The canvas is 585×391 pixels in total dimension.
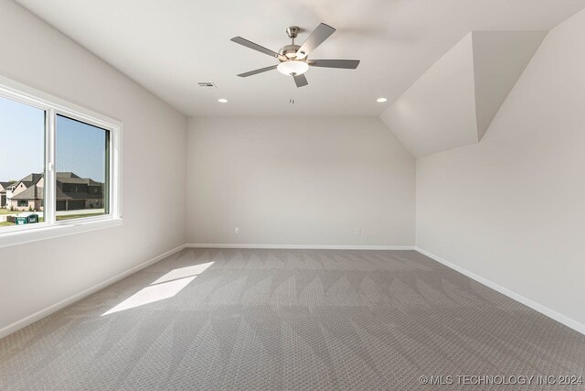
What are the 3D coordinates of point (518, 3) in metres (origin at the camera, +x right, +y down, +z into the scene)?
(1.94, -1.64, 2.06)

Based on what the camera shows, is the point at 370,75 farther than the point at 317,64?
Yes

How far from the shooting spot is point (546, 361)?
1.87 metres

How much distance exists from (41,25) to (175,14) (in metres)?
1.36

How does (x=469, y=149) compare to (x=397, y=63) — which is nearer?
(x=397, y=63)

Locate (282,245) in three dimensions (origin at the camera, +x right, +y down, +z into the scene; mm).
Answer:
(-212, 1112, 5332)

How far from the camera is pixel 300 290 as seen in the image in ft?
10.3

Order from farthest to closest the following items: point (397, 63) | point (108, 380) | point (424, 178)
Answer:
1. point (424, 178)
2. point (397, 63)
3. point (108, 380)

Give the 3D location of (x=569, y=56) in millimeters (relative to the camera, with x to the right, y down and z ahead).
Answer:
(2611, -1312, 2275)

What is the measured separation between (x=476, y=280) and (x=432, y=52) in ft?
10.4

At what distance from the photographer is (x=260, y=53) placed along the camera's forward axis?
2807 millimetres

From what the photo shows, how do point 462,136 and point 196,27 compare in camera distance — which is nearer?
point 196,27

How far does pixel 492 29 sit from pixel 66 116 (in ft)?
15.3

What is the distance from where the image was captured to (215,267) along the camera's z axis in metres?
4.00

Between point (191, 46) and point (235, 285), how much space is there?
297 centimetres

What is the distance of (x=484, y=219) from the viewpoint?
3430 millimetres

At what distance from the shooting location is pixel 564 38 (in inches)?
90.3

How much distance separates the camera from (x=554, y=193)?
2.48m

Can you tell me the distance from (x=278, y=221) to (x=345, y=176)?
5.85 feet

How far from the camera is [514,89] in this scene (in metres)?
2.82

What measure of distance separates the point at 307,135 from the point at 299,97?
48.6 inches

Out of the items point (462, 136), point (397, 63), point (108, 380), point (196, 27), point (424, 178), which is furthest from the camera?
point (424, 178)

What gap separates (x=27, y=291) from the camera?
2246 mm
